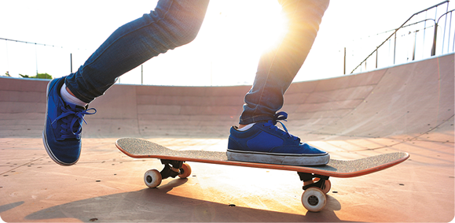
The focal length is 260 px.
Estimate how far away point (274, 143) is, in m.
0.662
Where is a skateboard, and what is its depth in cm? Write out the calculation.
Position in the image: (306, 173)
Opposite edges: (118, 147), (405, 159)
Size in the image = √((405 − 118)² + (159 − 147)²) = 287 px
True size ≈ 74.9 cm
Depth = focal length × true size ÷ size in the image = 260 × 74.9 ÷ 287 = 67.9 cm
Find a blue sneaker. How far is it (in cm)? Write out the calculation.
Position in the image: (272, 146)
Opposite edges: (229, 138), (329, 155)
Size in the image = √((329 − 229)² + (155 − 138)²) = 101 px
True size ≈ 26.1 cm
Depth = focal length × true size ÷ size in the image = 260 × 26.1 ÷ 101 = 67.2 cm
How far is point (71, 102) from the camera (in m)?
0.675
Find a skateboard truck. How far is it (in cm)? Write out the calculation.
Position in the image: (166, 172)
Opposite edges: (144, 180), (188, 165)
Size in the image = √((188 − 144)² + (180 − 165)²) = 46 px
True size ≈ 14.4 cm
Depth = focal length × true size ÷ size in the image = 260 × 14.4 ÷ 46 = 81.4 cm
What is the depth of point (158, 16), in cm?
57.9
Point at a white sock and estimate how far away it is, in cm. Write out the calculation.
Position in the image: (71, 97)
Opposite edges: (60, 89), (84, 106)
Size in the image = √((84 − 60)² + (106 − 89)²) = 29 px
True size ≈ 7.7 cm
Depth = focal length × true size ÷ size in the image = 260 × 7.7 ÷ 29 = 69.0 cm
